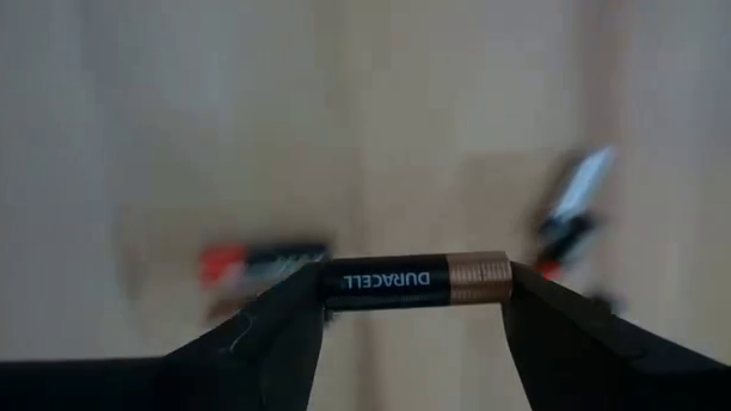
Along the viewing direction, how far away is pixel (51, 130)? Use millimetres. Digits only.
132
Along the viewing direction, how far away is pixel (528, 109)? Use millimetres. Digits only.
181
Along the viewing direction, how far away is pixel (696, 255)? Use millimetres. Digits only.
226
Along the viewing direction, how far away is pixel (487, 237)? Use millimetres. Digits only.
184
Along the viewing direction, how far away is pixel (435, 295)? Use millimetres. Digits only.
97
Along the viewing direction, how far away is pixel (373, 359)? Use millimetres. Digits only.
176
